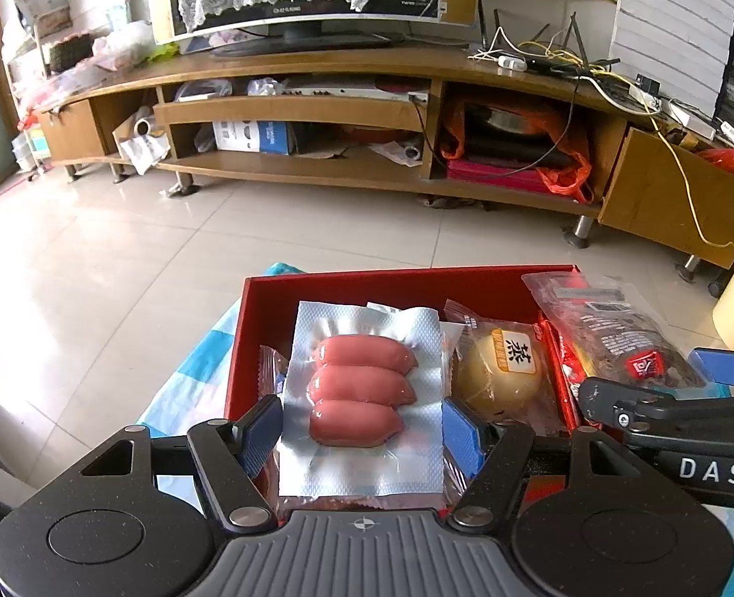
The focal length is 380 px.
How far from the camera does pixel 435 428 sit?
0.471ft

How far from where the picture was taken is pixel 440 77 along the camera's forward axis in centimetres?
64.1

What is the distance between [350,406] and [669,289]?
1.019 meters

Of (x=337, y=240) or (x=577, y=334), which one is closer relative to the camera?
(x=577, y=334)

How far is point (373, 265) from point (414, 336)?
634 millimetres

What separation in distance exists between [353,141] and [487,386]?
2.819ft

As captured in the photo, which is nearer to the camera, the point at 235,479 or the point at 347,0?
the point at 235,479

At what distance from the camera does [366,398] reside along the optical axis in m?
0.143

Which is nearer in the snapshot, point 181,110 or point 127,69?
point 181,110

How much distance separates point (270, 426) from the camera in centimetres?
12.6

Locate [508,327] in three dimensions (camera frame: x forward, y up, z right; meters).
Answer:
(0.259, -0.020, 0.101)

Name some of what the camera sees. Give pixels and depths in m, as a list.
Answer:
- open red cardboard box (390,284): 0.292 m

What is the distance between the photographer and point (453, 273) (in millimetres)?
292

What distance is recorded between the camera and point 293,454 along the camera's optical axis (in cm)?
13.8

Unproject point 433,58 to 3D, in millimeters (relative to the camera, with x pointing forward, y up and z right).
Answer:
(683, 511, 141)

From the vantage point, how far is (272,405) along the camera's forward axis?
0.432 ft

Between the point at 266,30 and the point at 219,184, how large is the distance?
1.662 feet

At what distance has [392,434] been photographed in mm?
138
